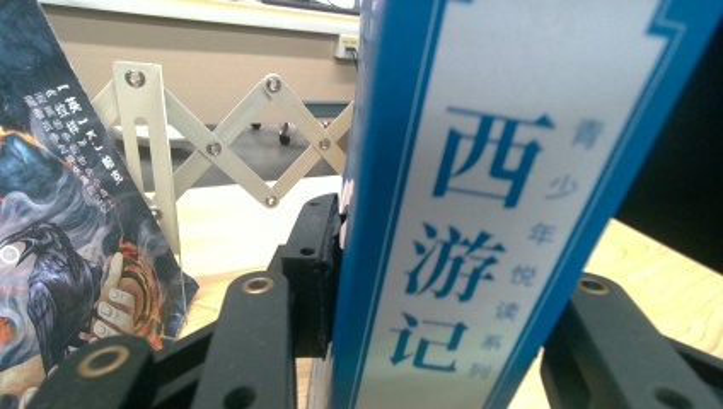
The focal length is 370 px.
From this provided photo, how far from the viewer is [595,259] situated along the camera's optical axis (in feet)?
1.273

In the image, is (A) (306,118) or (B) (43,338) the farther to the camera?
(A) (306,118)

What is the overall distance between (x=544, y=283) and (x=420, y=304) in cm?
2.0

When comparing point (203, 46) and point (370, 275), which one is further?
point (203, 46)

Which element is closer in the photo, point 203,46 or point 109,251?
point 109,251

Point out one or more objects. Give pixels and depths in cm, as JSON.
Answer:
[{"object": "magazines", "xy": [58, 222], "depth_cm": 16.4}, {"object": "blue book", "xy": [478, 205], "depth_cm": 5.3}, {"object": "scissor lattice", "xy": [214, 145], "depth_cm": 24.7}]

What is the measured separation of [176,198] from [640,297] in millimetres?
411

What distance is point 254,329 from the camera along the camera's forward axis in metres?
0.061

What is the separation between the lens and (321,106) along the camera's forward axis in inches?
61.56

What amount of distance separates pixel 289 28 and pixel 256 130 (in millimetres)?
1046

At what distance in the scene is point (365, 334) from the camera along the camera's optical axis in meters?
0.067

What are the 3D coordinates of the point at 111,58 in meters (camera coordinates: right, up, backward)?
(-0.786, 0.459, -1.156)

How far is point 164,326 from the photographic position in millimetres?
223

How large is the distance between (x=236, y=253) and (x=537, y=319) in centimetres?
28.7

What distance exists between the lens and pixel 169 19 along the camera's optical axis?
1.170m

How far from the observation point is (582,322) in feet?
0.205

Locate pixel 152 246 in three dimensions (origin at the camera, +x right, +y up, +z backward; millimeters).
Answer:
(-129, -26, -227)

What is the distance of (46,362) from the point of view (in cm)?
14.5
